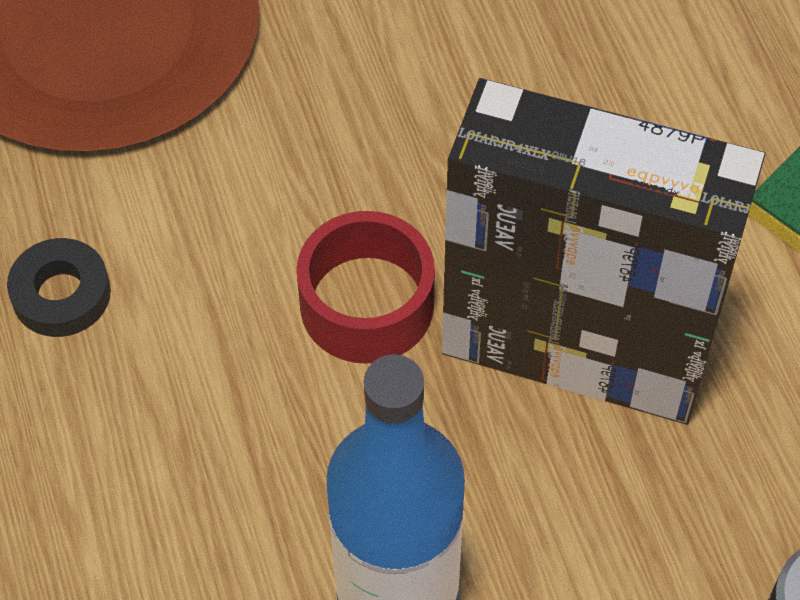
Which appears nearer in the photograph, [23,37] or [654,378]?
[654,378]

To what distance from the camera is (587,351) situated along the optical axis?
3.963 ft

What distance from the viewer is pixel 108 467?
1.235 m

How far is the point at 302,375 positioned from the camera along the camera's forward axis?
1.269 metres

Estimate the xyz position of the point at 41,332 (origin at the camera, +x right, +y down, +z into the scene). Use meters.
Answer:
(-0.246, 0.022, 1.282)

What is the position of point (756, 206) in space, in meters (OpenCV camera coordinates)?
(0.251, -0.066, 1.316)

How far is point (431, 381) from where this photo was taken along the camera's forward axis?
1.266m

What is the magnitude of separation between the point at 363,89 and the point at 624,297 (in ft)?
1.109

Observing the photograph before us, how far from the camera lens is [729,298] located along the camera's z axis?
1.298 meters

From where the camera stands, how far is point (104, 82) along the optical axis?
1389 mm

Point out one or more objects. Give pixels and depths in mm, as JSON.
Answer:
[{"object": "bottle", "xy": [395, 496], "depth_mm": 986}]

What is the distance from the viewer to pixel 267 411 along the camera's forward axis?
1255mm

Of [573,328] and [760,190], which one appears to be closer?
[573,328]

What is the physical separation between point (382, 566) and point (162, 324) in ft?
1.064

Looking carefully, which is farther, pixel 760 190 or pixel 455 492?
pixel 760 190

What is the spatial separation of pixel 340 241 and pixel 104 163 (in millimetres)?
196

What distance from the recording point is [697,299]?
111.4 cm

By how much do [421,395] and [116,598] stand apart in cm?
35.4
